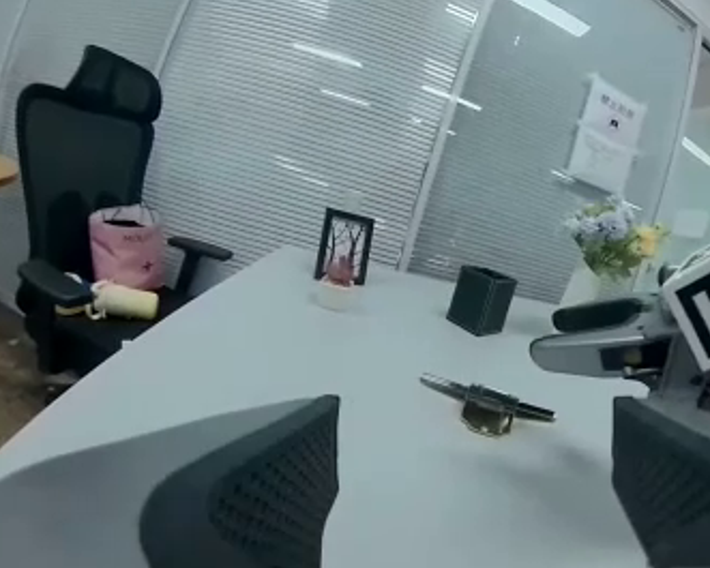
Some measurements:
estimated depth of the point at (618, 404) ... 70 mm
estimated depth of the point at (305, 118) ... 1079 mm
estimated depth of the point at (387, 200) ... 1123 mm
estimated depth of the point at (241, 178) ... 1153 mm
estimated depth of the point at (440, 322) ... 616 mm
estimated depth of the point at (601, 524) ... 186 mm
